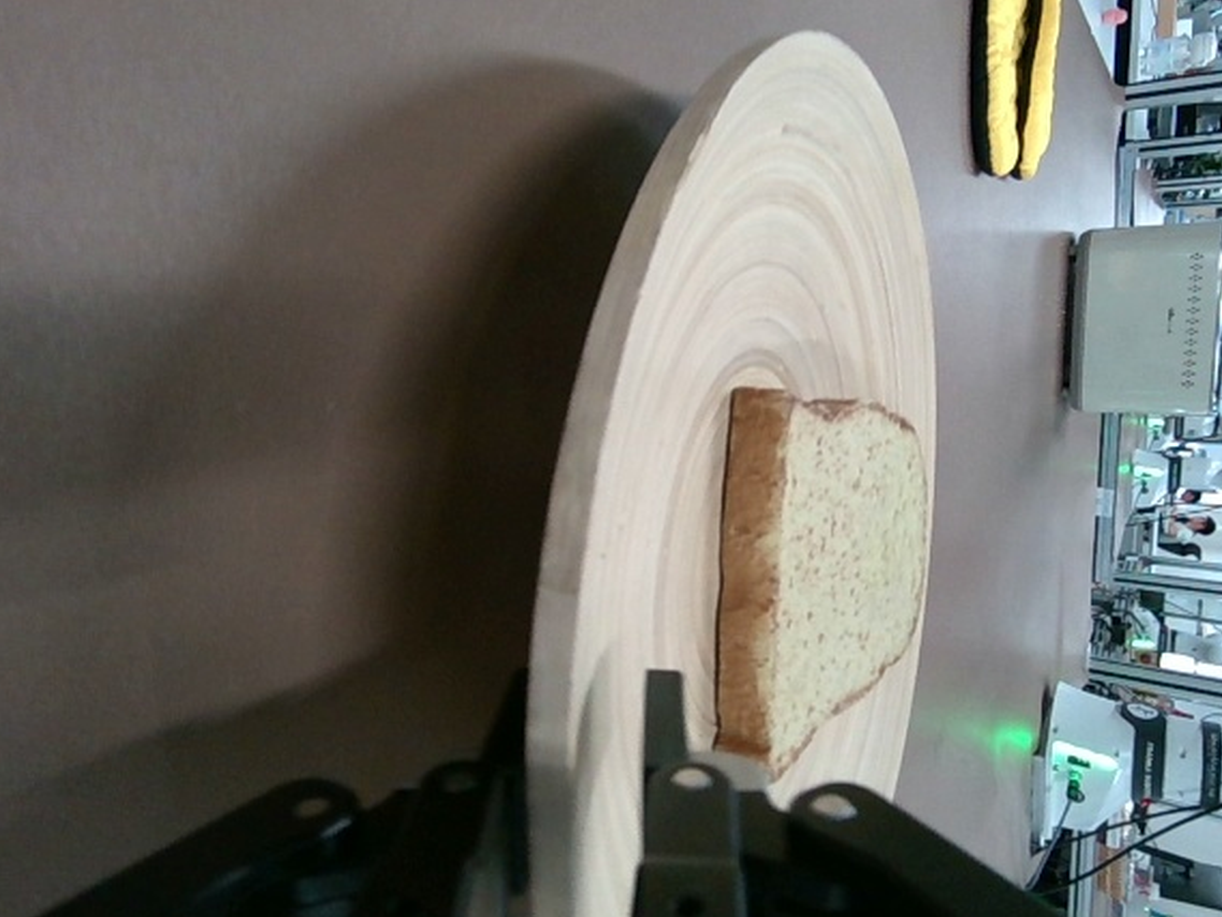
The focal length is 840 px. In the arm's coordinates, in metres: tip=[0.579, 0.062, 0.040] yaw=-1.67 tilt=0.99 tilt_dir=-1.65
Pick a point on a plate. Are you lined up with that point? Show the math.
Plate: at (774, 237)
Spot straight below the gripper: (598, 751)
Offset right in the picture: about 0.090 m
Offset up in the picture: about 0.112 m
Picture right, in the arm's axes = (cos(yaw), sin(yaw)) = (cos(-1.67), sin(-1.67)) = (-0.099, -0.995)
Picture up, in the arm's axes = (-sin(yaw), cos(yaw)) = (0.995, -0.099)
Move = offset right * picture right + offset up * picture up = 0.090 * (-0.099, -0.995) + 0.112 * (0.995, -0.099) = (0.103, -0.101) m
Goal = tip + move = (0.579, 0.062) + (0.103, -0.101) = (0.682, -0.039) m
Length of the move = sqrt(0.103^2 + (-0.101)^2) = 0.144 m
Lined up (within 0.02 m)? 0.144 >= 0.02, so no
